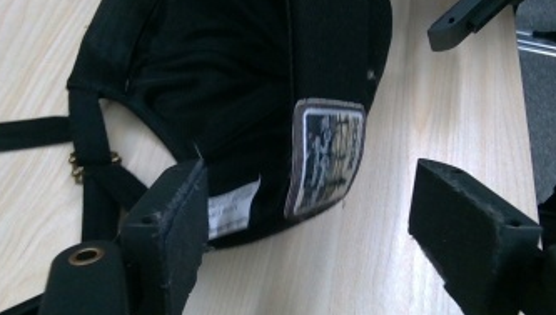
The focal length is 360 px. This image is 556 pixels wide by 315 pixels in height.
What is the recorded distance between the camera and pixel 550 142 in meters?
1.064

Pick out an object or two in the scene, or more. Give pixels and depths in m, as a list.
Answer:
- black strap (25,132): 0.216 m
- white inner label (232,212): 0.188 m

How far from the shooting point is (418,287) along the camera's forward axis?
0.584 feet

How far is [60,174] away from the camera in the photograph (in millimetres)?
203

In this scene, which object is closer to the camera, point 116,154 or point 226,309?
point 226,309

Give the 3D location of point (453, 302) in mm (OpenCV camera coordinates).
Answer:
(86, 71, 175)

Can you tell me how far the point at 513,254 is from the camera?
0.224 ft

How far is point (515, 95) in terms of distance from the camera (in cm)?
24.0

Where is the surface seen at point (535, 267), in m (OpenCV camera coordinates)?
(0.049, 0.021, 0.068)

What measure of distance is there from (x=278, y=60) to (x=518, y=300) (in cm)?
20.0

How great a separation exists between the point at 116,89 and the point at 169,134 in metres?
0.049

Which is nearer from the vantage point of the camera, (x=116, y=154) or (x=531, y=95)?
(x=116, y=154)

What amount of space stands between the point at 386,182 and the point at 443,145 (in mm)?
46

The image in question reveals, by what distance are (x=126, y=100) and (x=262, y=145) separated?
9.1 centimetres

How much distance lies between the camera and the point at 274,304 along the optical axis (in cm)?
17.3

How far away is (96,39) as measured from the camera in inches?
9.23

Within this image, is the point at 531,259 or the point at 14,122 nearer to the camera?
the point at 531,259

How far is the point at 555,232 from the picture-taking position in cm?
39.4
